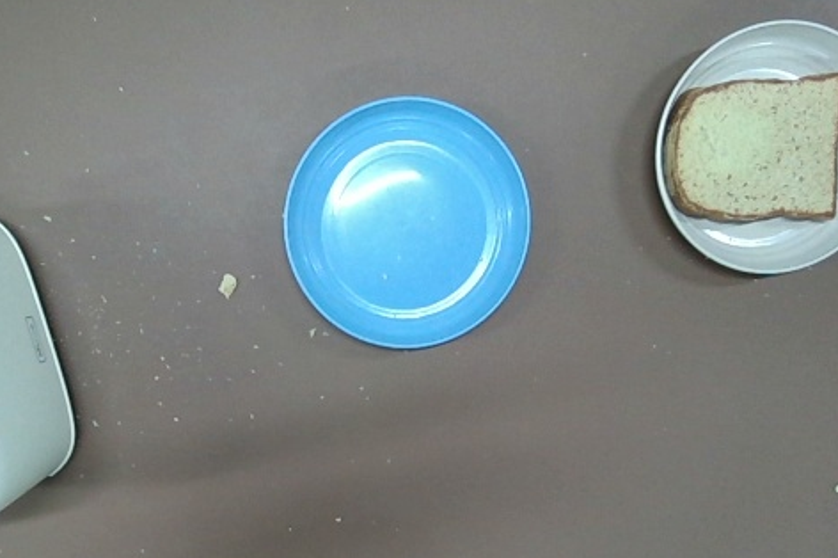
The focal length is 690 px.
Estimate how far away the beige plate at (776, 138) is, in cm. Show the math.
Actual span: about 19.9 cm
Endpoints: (776, 22), (776, 272)
Apparent span = 272 - 22 = 250 px
Depth = focal length * actual span / apparent span = 690 * 19.9 / 250 = 54.9 cm
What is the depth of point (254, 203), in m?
0.570
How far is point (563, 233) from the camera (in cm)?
58.0
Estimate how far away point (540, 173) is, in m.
0.573
